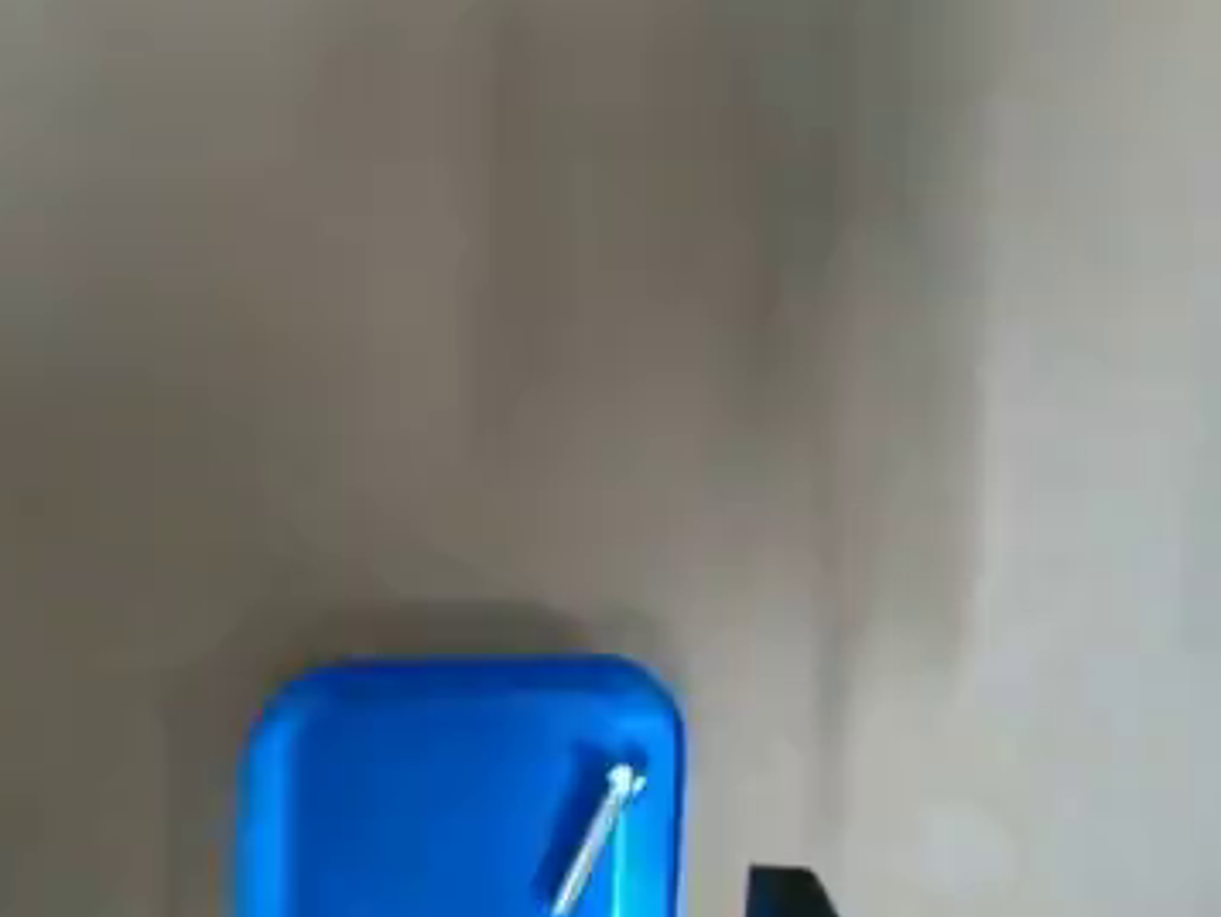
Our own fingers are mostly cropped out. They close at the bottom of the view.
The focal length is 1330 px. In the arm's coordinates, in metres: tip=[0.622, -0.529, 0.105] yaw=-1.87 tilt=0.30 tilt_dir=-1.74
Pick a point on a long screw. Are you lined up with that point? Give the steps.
Long screw: at (596, 840)
Spot straight below the gripper: (240, 676)
Error right in the picture ~ 0.067 m
Error up in the picture ~ -0.033 m
Picture right, in the arm's axes = (cos(yaw), sin(yaw)) = (cos(-1.87), sin(-1.87)) = (-0.295, -0.956)
Picture up, in the arm's axes = (-sin(yaw), cos(yaw)) = (0.956, -0.295)
Move = error right * picture right + error up * picture up = 0.067 * (-0.295, -0.956) + (-0.033) * (0.956, -0.295) = (-0.051, -0.054) m
Target = tip + move = (0.622, -0.529) + (-0.051, -0.054) = (0.571, -0.583) m
Distance to move = sqrt((-0.051)**2 + (-0.054)**2) = 0.074 m
Lined up (within 0.02 m)? 0.074 >= 0.02, so no
